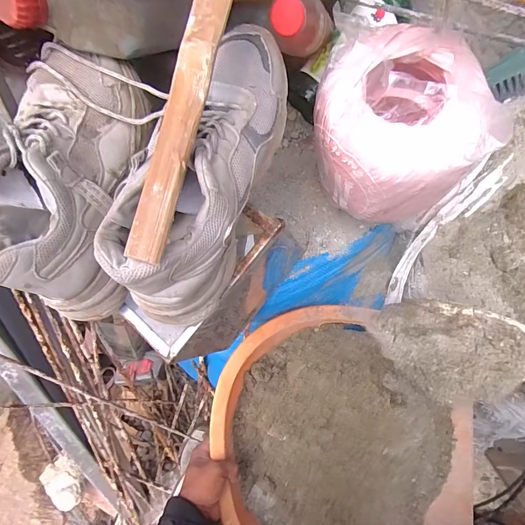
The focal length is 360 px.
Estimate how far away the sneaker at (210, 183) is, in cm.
30.4
